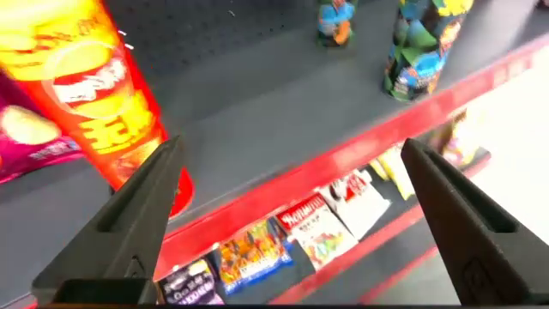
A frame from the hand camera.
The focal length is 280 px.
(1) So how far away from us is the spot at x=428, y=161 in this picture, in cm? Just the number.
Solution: 10.7
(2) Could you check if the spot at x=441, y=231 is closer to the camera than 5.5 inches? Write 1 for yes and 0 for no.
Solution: 1
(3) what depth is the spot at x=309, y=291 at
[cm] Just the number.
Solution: 64.8
